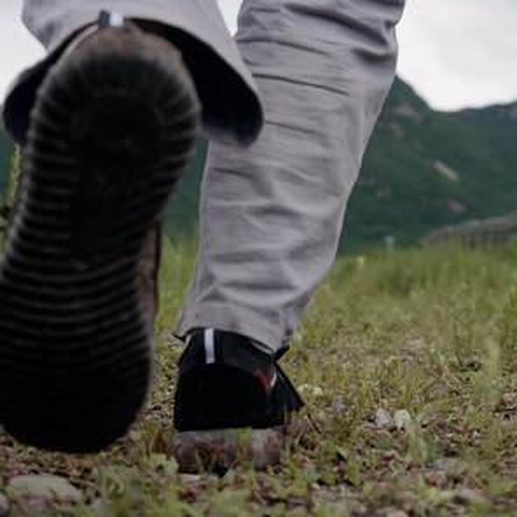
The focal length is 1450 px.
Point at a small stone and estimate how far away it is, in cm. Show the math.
Location: (44, 488)
Opposite edges: (7, 484), (81, 493)
Apparent size = √((81 − 7)² + (493 − 484)²) = 75 px
True size ≈ 5.6 cm
Distance from the camera = focal length × true size / apparent size = 1450 × 5.6 / 75 = 108.3 cm
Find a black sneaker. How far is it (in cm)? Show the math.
Location: (86, 241)
Opposite edges: (44, 448), (131, 28)
Apparent size = √((131 − 44)² + (448 − 28)²) = 429 px
True size ≈ 28.9 cm
Distance from the camera = focal length × true size / apparent size = 1450 × 28.9 / 429 = 97.7 cm
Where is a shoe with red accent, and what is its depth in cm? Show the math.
Location: (229, 404)
Opposite edges: (226, 332), (233, 465)
Apparent size = √((233 − 226)² + (465 − 332)²) = 133 px
True size ≈ 11.0 cm
Distance from the camera = focal length × true size / apparent size = 1450 × 11.0 / 133 = 119.9 cm
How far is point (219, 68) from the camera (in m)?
1.105
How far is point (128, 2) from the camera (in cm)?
107.9
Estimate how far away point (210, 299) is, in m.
1.203
